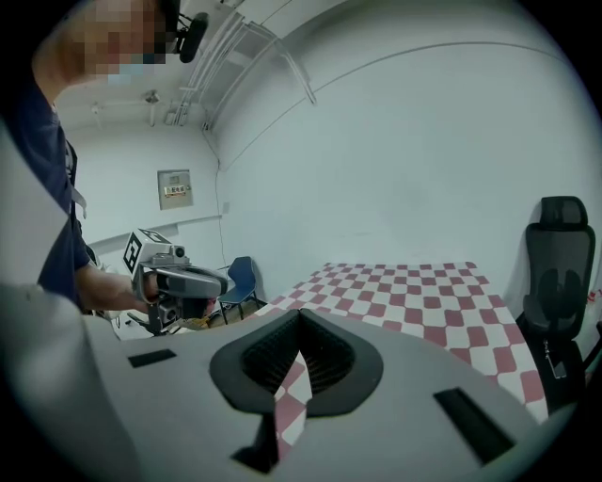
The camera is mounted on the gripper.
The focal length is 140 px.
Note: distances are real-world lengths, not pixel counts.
**Question:** How far is the spot at <337, 134> to the spot at <397, 289>?
**Answer:** approx. 108.4 cm

**Question:** Based on this photo, what's the distance between the spot at <299, 207> and the spot at <317, 181>?
**Answer:** approx. 27.7 cm

**Question:** Estimate the camera's range to the spot at <305, 152>.
**Answer:** approx. 109.3 cm

**Question:** Let me know the depth of the spot at <323, 194>.
**Answer:** approx. 107.1 cm

